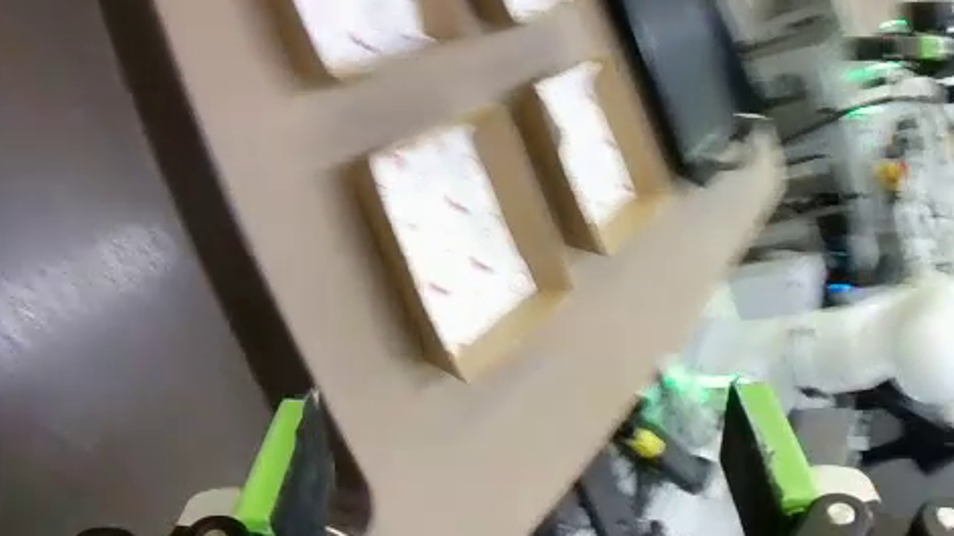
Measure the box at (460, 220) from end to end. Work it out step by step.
Actual size ≈ 15.5 cm
Edges: (424, 132), (514, 350)
Size in pixels = √((514 − 424)² + (350 − 132)²) = 236 px
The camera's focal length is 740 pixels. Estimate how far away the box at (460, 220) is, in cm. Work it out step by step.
Depth = focal length × actual size ÷ size in pixels = 740 × 15.5 ÷ 236 = 48.6 cm
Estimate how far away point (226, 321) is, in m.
0.34
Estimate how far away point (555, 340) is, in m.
0.54
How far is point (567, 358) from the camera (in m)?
0.55
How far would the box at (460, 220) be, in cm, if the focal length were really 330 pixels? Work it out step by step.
Depth = focal length × actual size ÷ size in pixels = 330 × 15.5 ÷ 236 = 21.7 cm
